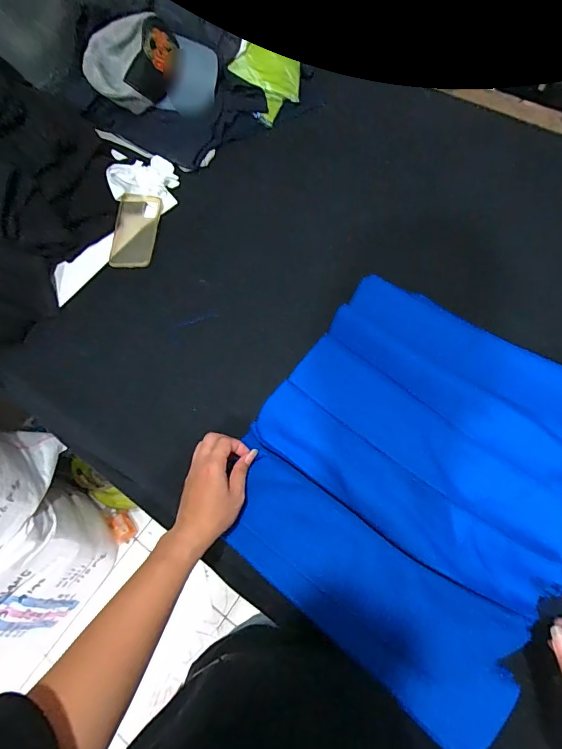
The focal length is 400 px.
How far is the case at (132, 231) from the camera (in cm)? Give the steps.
Opposite edges: (142, 195), (129, 269)
Real size ≈ 14.8 cm
Size in pixels = √((142 − 129)² + (269 − 195)²) = 75 px
Depth = focal length × real size / size in pixels = 400 × 14.8 / 75 = 78.9 cm
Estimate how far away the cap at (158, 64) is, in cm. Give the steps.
Opposite edges: (81, 64), (219, 64)
Real size ≈ 28.0 cm
Size in pixels = 219 − 81 = 138 px
Depth = focal length × real size / size in pixels = 400 × 28.0 / 138 = 81.2 cm
